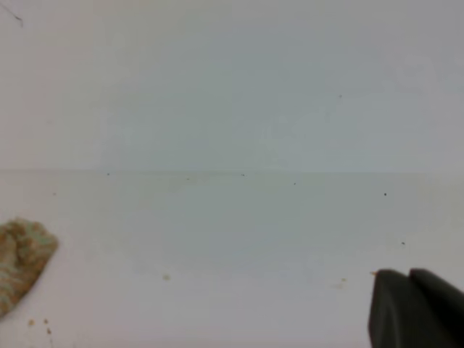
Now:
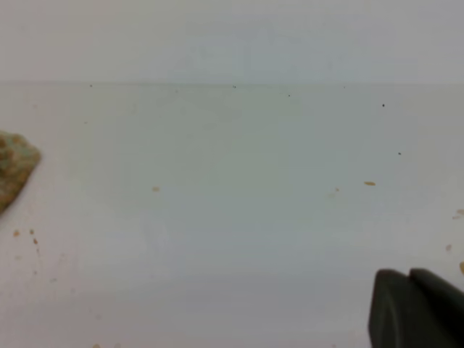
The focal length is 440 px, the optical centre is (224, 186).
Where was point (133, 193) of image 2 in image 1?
[145, 281]
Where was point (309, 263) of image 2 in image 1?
out of view
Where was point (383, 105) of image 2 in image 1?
[385, 194]
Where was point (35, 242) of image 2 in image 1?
[49, 332]
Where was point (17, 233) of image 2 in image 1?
[31, 323]
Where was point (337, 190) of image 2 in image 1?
[344, 279]
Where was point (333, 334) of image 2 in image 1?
out of view
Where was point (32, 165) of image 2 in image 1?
[49, 253]
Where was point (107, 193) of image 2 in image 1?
[120, 281]
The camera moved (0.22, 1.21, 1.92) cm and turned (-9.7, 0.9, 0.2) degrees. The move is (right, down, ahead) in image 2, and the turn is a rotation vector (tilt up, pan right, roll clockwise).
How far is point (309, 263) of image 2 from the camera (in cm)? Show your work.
Match in image 1: out of view, so can't triangulate
Depth by eye ≈ 34.0 cm
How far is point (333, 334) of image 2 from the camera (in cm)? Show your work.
Match in image 1: out of view, so can't triangulate
Depth by eye ≈ 29.8 cm
